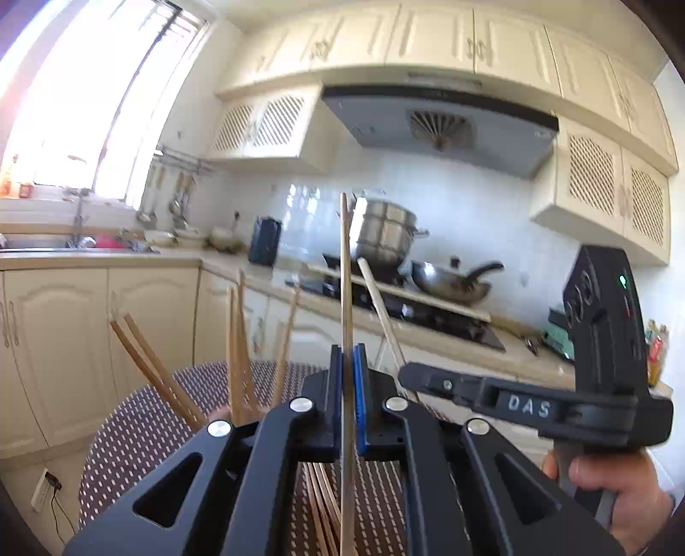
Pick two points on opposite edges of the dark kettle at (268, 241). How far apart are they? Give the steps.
Actual size ≈ 13.9 cm
Endpoints: (251, 238), (279, 244)
Apparent size = √((279 - 251)² + (244 - 238)²) = 29 px
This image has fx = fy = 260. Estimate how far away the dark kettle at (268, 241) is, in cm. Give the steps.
Distance = focal length × actual size / apparent size = 260 × 13.9 / 29 = 124.6 cm
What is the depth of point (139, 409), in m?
0.264
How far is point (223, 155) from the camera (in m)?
1.346
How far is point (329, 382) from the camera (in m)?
0.093
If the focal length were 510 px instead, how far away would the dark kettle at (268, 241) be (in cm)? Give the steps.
Distance = focal length × actual size / apparent size = 510 × 13.9 / 29 = 244.4 cm
